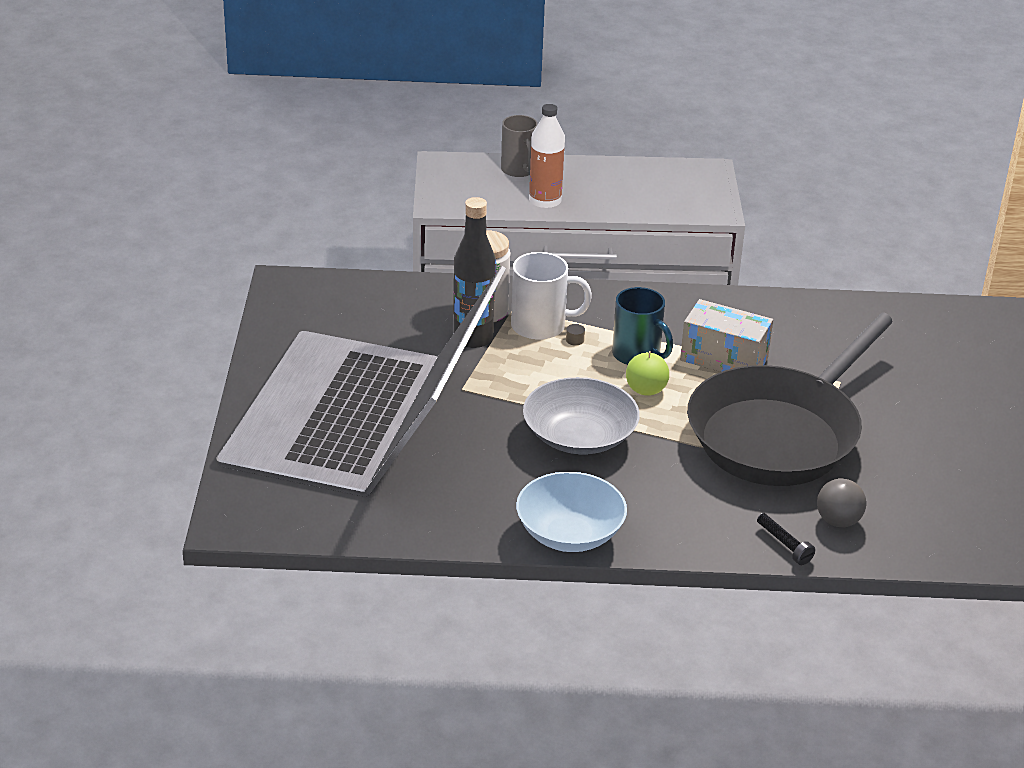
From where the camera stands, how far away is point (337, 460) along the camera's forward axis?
8.409ft

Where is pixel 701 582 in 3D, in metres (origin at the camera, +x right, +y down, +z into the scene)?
(0.243, 0.254, 2.433)

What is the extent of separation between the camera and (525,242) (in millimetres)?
3818

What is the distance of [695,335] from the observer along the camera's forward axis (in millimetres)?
2754

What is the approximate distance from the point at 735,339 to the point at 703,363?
0.071 metres

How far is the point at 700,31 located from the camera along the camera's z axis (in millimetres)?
5580

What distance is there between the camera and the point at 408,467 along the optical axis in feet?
8.449

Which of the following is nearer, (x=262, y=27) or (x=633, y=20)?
(x=262, y=27)

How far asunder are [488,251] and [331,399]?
310 mm

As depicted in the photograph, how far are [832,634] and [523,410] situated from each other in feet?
3.891

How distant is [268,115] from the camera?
5089 mm

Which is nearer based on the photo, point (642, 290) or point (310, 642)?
point (642, 290)

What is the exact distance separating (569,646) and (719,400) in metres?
0.953

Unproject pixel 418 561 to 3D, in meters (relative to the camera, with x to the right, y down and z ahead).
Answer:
(-0.119, 0.227, 2.426)

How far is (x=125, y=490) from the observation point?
12.538ft

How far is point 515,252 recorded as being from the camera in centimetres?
383.2

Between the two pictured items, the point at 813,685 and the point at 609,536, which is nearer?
the point at 609,536
